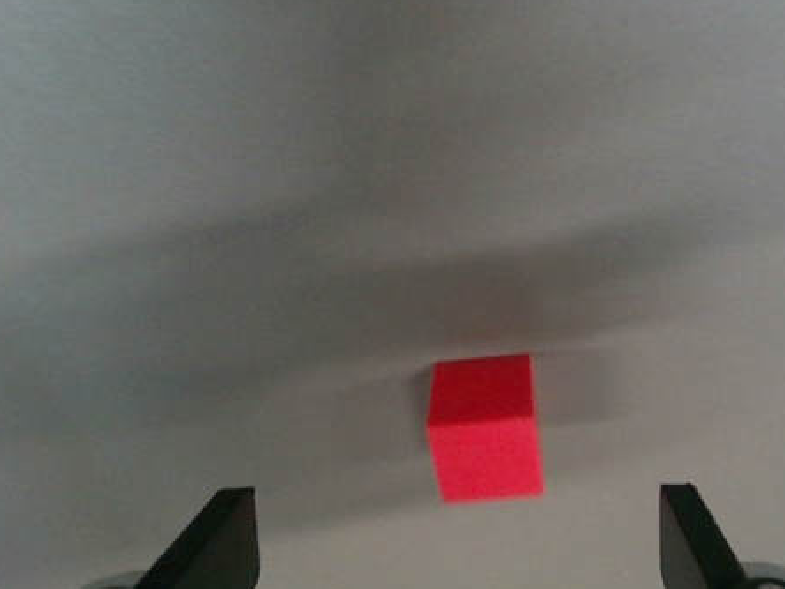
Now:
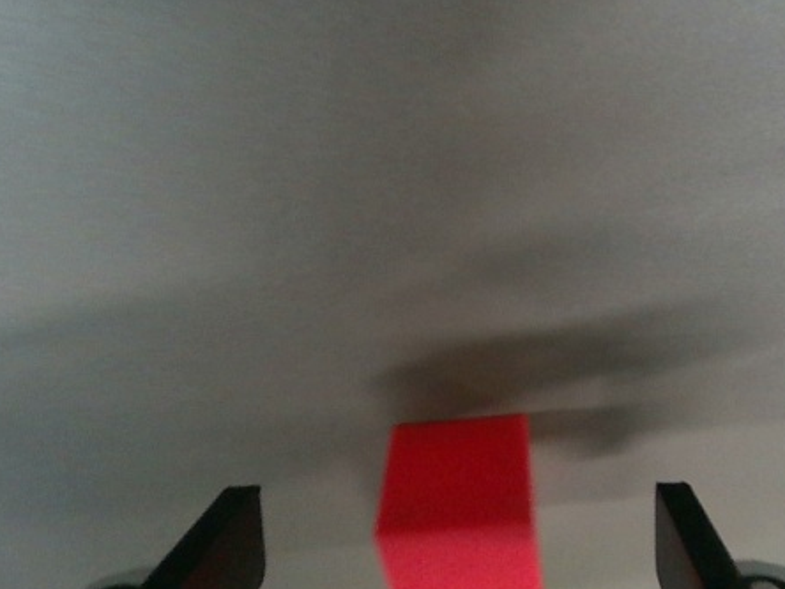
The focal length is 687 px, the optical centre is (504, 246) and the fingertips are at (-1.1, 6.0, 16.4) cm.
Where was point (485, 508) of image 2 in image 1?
[502, 408]
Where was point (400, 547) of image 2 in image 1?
[442, 435]
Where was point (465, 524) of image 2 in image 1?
[488, 418]
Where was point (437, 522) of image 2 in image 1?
[468, 417]
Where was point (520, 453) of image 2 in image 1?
[527, 374]
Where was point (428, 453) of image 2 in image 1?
[460, 378]
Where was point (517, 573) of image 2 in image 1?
[524, 452]
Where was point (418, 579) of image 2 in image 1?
[455, 462]
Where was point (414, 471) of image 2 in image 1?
[451, 388]
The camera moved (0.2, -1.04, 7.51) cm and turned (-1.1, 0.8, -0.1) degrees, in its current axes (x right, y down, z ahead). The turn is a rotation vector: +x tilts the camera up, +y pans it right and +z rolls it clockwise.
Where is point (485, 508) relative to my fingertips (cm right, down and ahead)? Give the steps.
Same point in image 1: (502, 408)
Lens distortion: small
Without the rotation = (502, 408) rotated by (1.1, -0.8, 0.1) degrees = (492, 394)
Shift in y = 394 - 508 = -114 px
Pixels from centre = 394 - 246 = 148 px
Depth = (focal length * move down - pixels from centre * move ahead) / shift = (687 * (-1.04) - 148 * 7.51) / (-114) = (-714.48 - 1111.48) / (-114) = -1825.96 / (-114) = 16.0 cm
Right of the camera = (x - centre x) * depth / focal length = (485 - 504) * 16.0 / 687 = -0.4 cm
Down from the camera = (y - centre y) * depth / focal length = (508 - 246) * 16.0 / 687 = 6.1 cm
From the fingertips = (right, down, depth) - fingertips = (-0.4, 6.1, 16.0) - (-1.1, 6.0, 16.4) = (0.7, 0.1, -0.4) cm
Between the fingers? yes
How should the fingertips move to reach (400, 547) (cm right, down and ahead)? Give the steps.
Same point in image 1: (442, 435)
Lens distortion: small
Without the rotation = (442, 435) rotated by (1.1, -0.8, 0.1) degrees = (432, 421)
Shift in y = 421 - 547 = -126 px
Pixels from centre = 421 - 246 = 175 px
Depth = (focal length * move down - pixels from centre * move ahead) / shift = (687 * (-1.04) - 175 * 7.51) / (-126) = (-714.48 - 1314.25) / (-126) = -2028.73 / (-126) = 16.1 cm
Right of the camera = (x - centre x) * depth / focal length = (400 - 504) * 16.1 / 687 = -2.4 cm
Down from the camera = (y - centre y) * depth / focal length = (547 - 246) * 16.1 / 687 = 7.1 cm
From the fingertips = (right, down, depth) - fingertips = (-2.4, 7.1, 16.1) - (-1.1, 6.0, 16.4) = (-1.3, 1.1, -0.3) cm
Between the fingers? maybe
